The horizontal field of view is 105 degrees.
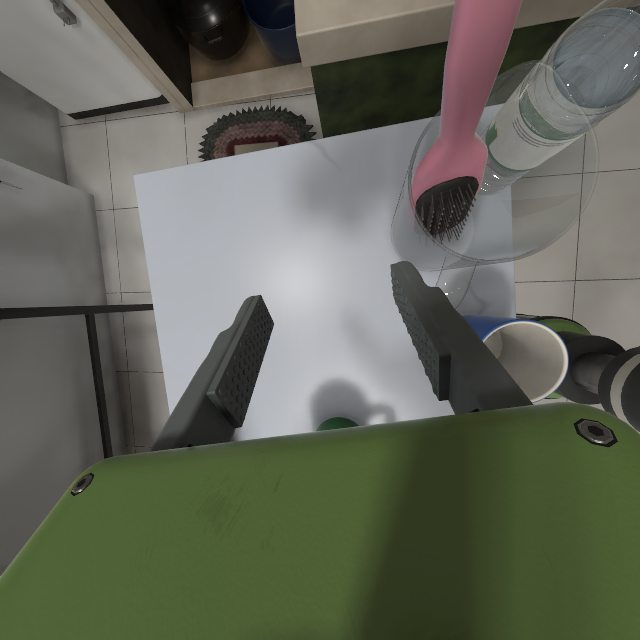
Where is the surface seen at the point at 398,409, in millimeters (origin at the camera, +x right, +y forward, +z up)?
(108, 336, -123)

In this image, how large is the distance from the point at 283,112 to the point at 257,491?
52.96 inches

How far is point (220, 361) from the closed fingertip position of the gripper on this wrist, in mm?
73

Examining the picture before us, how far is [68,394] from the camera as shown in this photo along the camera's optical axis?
1.045 metres

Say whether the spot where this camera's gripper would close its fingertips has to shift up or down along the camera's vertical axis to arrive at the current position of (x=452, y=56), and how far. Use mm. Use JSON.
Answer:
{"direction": "up", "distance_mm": 119}

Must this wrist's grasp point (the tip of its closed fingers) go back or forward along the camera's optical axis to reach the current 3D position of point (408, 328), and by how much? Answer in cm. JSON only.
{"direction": "back", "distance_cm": 3.4}

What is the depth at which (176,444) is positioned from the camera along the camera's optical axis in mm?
69

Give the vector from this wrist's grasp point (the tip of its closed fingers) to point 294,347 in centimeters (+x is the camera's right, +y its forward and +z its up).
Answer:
(-4.1, 20.2, -5.6)

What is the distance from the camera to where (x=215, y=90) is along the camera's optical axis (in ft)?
3.432

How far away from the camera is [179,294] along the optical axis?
1.189 feet

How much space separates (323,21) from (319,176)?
0.711ft

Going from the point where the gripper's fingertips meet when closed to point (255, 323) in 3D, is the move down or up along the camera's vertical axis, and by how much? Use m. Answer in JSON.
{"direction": "down", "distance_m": 0.018}

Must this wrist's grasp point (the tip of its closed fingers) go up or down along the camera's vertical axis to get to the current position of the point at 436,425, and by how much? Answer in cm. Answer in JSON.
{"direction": "down", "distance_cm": 3.5}

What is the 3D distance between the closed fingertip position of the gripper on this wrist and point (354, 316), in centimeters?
19.2

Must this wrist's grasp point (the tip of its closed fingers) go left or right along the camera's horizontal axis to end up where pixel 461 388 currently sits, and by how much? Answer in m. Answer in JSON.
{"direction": "right", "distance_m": 0.035}

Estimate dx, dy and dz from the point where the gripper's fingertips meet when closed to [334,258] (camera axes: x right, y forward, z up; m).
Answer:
(0.015, 0.184, 0.066)

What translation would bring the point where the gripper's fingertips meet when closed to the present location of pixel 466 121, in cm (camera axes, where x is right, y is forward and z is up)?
(9.0, 1.2, 11.1)

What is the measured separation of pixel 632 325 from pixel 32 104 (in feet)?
8.704

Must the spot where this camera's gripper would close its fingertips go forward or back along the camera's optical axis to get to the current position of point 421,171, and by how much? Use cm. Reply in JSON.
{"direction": "forward", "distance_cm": 5.6}

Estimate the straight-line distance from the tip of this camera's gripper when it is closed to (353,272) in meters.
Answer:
0.192
